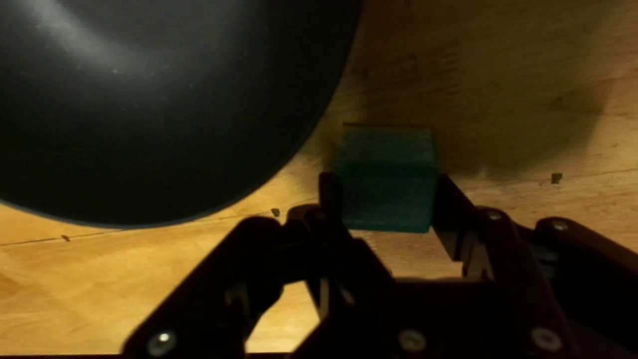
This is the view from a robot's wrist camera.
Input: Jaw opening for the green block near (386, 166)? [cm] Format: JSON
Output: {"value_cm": 3.7}
